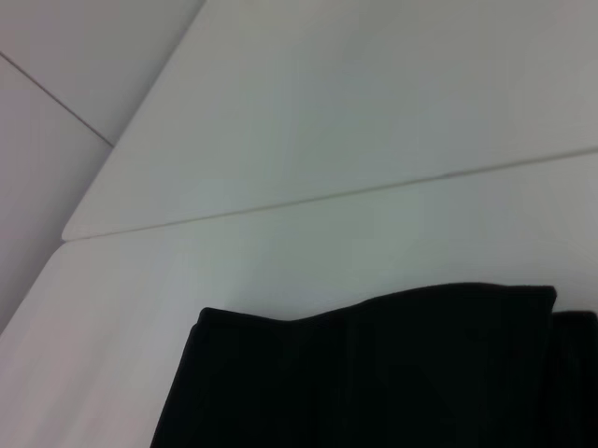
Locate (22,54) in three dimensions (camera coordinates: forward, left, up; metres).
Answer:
(0.793, 0.391, 0.238)

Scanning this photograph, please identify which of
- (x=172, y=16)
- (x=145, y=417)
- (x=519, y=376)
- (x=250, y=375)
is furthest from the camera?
(x=172, y=16)

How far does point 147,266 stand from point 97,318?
72 millimetres

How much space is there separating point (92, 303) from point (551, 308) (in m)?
0.477

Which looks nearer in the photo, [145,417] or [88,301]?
[145,417]

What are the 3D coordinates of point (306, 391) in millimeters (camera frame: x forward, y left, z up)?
(341, -1, -100)

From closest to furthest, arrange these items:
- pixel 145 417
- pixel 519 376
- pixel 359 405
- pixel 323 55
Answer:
pixel 519 376, pixel 359 405, pixel 145 417, pixel 323 55

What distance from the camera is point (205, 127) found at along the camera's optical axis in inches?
27.43

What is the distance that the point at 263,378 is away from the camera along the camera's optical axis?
0.363 meters

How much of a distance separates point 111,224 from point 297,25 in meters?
0.335

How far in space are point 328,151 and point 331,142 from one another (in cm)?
1.2

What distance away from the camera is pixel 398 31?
542mm

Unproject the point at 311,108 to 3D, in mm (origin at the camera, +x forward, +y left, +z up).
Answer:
(557, -7, 115)

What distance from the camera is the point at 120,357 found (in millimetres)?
504

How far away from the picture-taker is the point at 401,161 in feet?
1.392

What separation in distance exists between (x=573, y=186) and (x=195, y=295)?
0.308 meters

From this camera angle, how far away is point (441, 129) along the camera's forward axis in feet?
1.372

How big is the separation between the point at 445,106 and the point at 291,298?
0.186m

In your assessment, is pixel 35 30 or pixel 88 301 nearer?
pixel 88 301

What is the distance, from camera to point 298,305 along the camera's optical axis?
0.399m

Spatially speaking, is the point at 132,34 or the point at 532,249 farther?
the point at 132,34

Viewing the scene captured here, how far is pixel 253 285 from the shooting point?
0.446 meters

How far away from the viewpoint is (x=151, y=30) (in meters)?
0.937
